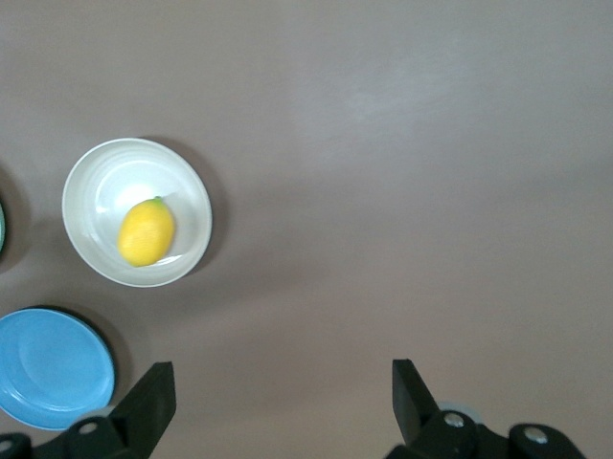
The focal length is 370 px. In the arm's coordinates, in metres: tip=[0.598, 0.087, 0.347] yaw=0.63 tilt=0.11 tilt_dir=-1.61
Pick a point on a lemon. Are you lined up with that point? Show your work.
Lemon: pixel (147, 232)
Going straight down, the gripper lands at: (315, 223)
Offset right in the image ≈ -0.200 m
Offset up in the image ≈ 0.002 m
Image right, in the arm's axes = (cos(yaw), sin(yaw)) = (cos(0.63), sin(0.63)) = (0.808, 0.589)
Image up, in the arm's axes = (-sin(yaw), cos(yaw)) = (-0.589, 0.808)
Move = offset right · image right + offset up · image up = -0.200 · (0.808, 0.589) + 0.002 · (-0.589, 0.808) = (-0.163, -0.116) m
New position = tip + move = (0.598, 0.087) + (-0.163, -0.116) = (0.435, -0.029) m
Distance to move = √((-0.163)² + (-0.116)²) = 0.200 m
Lined up (within 0.02 m)? 0.200 ≥ 0.02, so no
